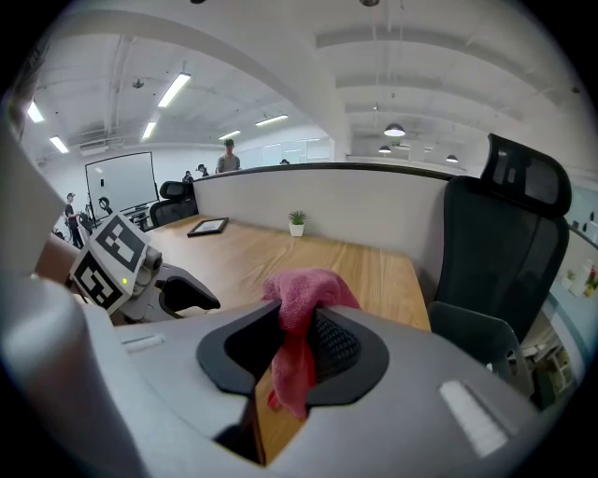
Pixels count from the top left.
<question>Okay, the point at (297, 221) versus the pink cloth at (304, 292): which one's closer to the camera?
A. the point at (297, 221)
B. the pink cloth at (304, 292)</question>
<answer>B</answer>
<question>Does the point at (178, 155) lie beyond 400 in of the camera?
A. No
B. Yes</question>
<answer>A</answer>
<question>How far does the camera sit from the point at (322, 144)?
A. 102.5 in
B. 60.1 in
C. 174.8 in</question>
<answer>C</answer>
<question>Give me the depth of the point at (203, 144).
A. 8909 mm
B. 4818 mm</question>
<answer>B</answer>
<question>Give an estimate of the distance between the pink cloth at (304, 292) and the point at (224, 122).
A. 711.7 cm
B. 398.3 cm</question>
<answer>A</answer>
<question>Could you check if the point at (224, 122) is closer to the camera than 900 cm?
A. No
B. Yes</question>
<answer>B</answer>
